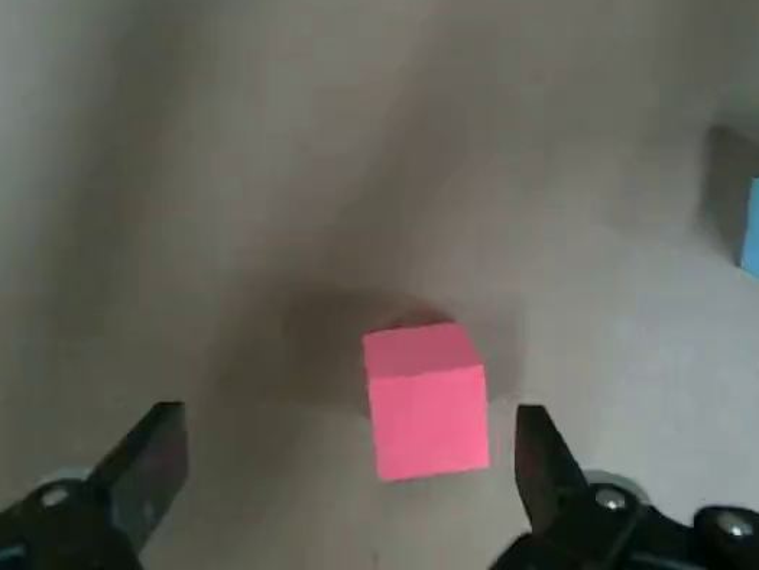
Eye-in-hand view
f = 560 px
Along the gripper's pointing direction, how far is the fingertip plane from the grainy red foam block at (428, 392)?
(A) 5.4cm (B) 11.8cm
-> (B) 11.8cm
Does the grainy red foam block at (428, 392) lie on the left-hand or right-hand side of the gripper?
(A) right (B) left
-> (A) right
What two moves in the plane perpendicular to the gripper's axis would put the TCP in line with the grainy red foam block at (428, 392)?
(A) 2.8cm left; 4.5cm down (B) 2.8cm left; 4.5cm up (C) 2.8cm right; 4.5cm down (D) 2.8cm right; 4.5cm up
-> (C) 2.8cm right; 4.5cm down
